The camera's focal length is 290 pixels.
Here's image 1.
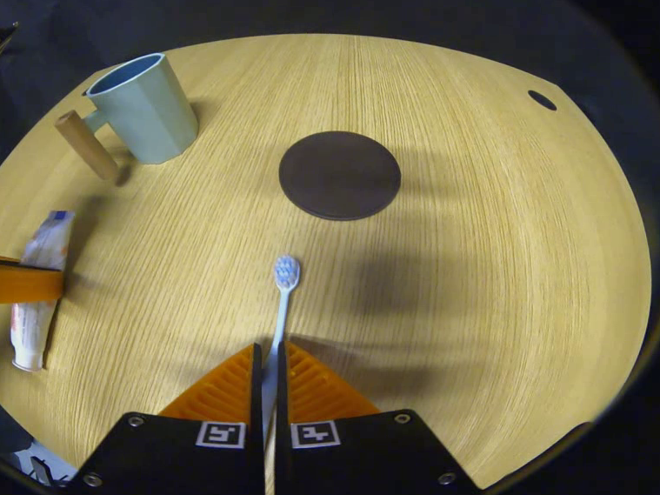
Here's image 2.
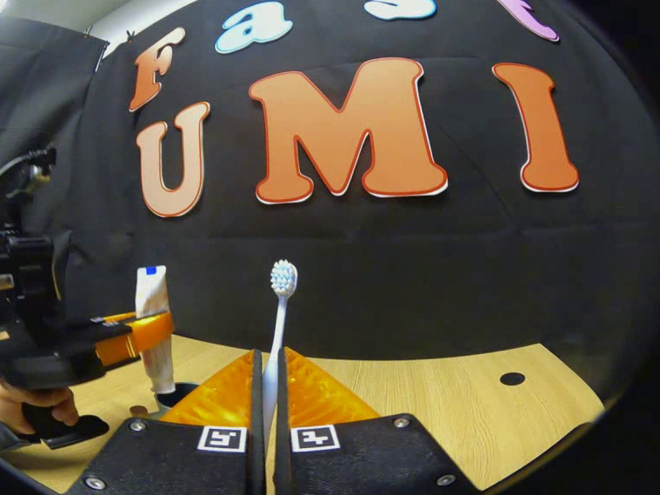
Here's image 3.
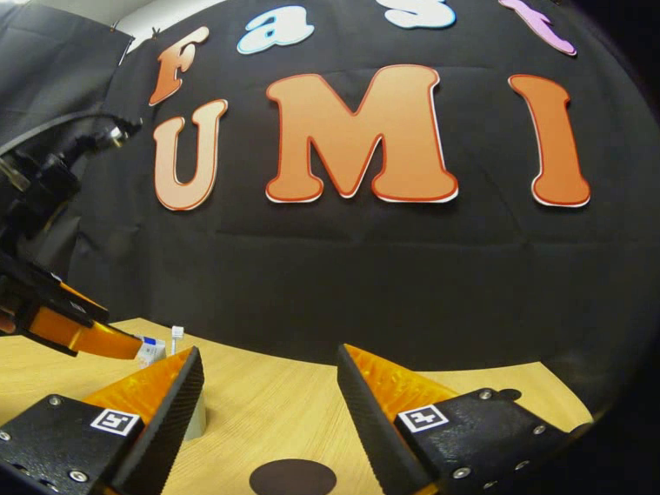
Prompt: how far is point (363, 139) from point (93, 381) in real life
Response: 27.9 inches

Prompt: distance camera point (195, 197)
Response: 23.3 inches

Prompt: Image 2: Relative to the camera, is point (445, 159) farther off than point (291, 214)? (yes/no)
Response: no

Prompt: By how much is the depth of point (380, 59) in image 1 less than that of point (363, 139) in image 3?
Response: 6.5 inches

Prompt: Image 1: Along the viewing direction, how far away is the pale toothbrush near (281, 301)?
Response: 6.3 inches

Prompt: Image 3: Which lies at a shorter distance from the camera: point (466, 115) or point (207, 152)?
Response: point (466, 115)

